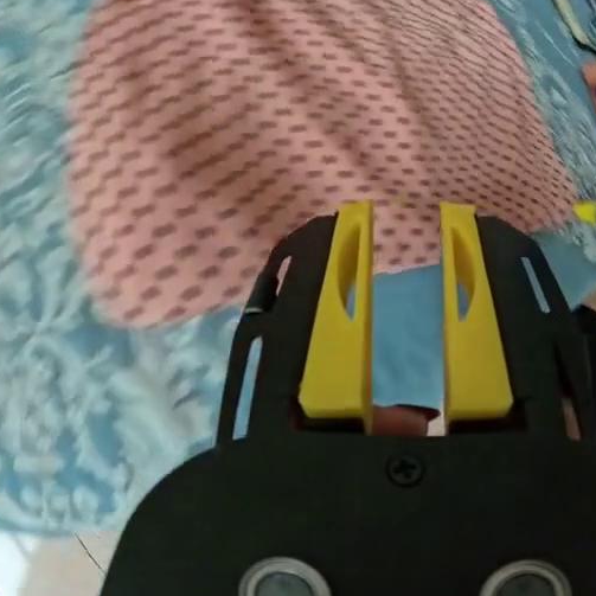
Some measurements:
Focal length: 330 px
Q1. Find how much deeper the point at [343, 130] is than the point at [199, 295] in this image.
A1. about 4.7cm

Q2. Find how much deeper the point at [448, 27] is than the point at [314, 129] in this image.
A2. about 5.7cm

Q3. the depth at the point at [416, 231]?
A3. about 33.8cm

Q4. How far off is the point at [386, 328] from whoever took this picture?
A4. about 34.8cm

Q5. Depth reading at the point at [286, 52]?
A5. about 32.6cm

